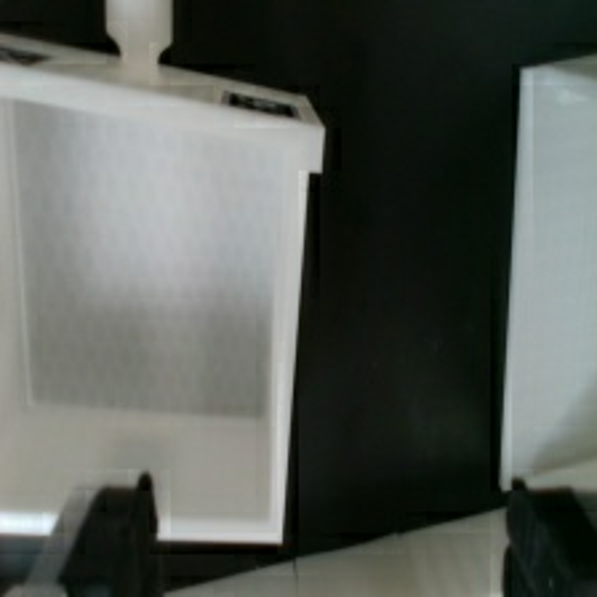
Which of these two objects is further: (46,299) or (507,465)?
(507,465)

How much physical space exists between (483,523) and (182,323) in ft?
0.509

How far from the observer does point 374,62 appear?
0.530 ft

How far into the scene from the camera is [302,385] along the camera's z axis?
18.6cm

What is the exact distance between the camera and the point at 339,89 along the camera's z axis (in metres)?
0.162

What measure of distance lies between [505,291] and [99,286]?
0.562ft

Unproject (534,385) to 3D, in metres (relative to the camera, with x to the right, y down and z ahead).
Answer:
(0.110, 0.024, 0.201)

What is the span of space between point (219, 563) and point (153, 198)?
0.102 m

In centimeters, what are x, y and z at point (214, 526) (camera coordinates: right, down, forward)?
(-3.1, 4.7, 15.0)

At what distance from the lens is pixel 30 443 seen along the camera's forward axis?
160 mm

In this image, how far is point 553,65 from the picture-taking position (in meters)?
0.170

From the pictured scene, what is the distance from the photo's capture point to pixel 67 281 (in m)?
0.164

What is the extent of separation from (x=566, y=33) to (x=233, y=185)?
13.7cm

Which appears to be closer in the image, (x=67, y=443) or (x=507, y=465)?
(x=67, y=443)

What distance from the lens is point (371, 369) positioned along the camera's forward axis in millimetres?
189

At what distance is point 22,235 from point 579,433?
0.253 metres

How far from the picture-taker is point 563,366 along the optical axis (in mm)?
200

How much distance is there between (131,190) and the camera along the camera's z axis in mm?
160

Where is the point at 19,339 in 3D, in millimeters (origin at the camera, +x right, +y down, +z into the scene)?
(-110, 10, 164)

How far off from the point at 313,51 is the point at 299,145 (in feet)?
0.154
